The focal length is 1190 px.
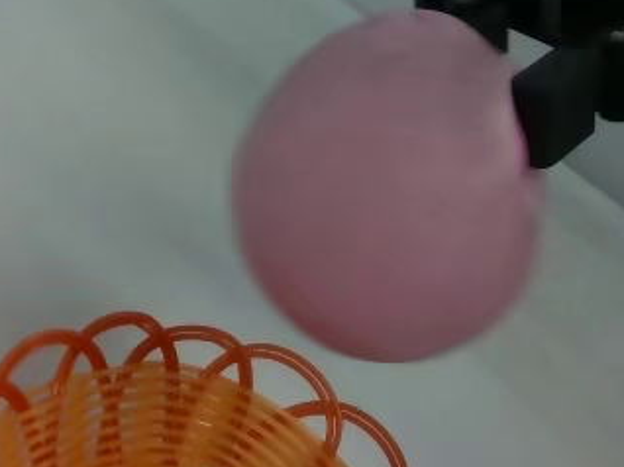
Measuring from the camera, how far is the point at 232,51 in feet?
2.29

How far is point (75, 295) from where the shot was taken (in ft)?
1.35

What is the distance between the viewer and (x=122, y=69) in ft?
1.93

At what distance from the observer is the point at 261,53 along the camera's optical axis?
724 mm

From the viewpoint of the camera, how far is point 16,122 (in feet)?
1.59

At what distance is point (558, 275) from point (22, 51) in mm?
330

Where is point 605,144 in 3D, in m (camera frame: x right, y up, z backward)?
(0.214, 0.066, -0.897)

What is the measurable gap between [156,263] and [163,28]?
0.24 meters

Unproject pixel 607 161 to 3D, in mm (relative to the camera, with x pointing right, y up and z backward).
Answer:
(216, 53, -899)

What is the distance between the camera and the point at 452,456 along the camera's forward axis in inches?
18.48

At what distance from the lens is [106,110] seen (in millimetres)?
540

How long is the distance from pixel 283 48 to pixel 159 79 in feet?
0.56

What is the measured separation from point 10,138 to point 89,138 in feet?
0.15

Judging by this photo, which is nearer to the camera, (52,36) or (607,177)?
(52,36)

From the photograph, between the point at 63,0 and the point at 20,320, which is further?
the point at 63,0

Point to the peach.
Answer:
(389, 191)

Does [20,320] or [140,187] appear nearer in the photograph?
[20,320]

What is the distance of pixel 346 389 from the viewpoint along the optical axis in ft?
1.53
